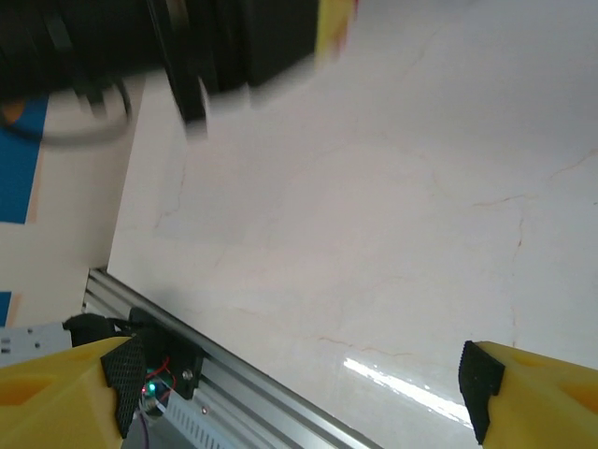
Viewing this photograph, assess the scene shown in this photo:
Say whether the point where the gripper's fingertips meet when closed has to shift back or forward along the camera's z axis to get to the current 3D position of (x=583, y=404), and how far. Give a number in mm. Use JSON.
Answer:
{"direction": "back", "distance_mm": 25}

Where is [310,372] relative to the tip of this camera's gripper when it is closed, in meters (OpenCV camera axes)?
(0.012, 0.116, 0.275)

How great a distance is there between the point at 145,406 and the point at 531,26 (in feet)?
2.09

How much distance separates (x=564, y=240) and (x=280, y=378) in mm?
290

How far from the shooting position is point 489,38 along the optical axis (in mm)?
296

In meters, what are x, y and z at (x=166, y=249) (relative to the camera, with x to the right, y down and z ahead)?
(-0.203, 0.038, 0.571)

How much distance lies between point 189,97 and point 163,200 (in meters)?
0.47

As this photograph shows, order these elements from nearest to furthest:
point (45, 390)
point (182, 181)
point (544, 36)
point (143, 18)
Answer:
1. point (45, 390)
2. point (143, 18)
3. point (544, 36)
4. point (182, 181)

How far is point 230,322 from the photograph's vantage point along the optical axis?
0.46 metres

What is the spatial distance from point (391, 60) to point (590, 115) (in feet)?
0.57

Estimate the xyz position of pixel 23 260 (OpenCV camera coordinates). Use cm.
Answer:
(-49.6, 6.5, 66.0)

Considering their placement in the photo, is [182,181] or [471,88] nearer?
[471,88]

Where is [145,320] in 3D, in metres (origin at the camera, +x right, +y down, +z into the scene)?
(-0.238, 0.150, 0.573)

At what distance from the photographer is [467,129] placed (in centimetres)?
29.9

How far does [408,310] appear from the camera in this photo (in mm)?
312

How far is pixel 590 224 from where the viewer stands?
240 mm

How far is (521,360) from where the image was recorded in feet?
0.26

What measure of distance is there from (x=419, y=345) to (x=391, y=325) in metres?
0.03

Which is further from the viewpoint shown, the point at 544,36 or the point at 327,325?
the point at 327,325

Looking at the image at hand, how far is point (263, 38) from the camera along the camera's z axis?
6.25 inches

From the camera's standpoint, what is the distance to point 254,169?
0.46 meters

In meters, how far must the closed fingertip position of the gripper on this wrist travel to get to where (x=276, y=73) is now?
0.13

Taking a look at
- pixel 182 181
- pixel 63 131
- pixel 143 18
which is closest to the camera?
pixel 143 18

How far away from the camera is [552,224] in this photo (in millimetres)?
253

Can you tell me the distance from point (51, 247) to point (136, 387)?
0.73m

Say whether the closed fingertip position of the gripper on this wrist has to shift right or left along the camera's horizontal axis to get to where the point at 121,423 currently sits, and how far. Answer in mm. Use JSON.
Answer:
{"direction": "left", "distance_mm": 42}

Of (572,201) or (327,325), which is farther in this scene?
(327,325)
